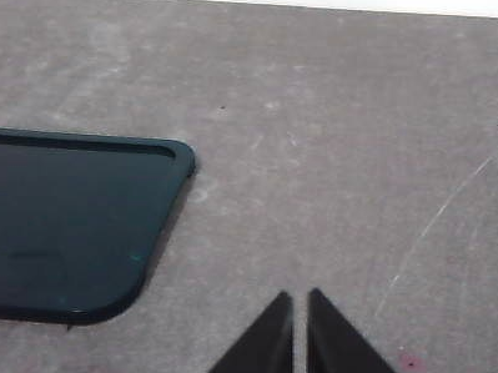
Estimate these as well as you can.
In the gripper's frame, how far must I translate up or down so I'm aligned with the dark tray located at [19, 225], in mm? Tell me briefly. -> Move the gripper 70 millimeters down.
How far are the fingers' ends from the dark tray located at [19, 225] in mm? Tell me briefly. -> 252 millimeters in a straight line.
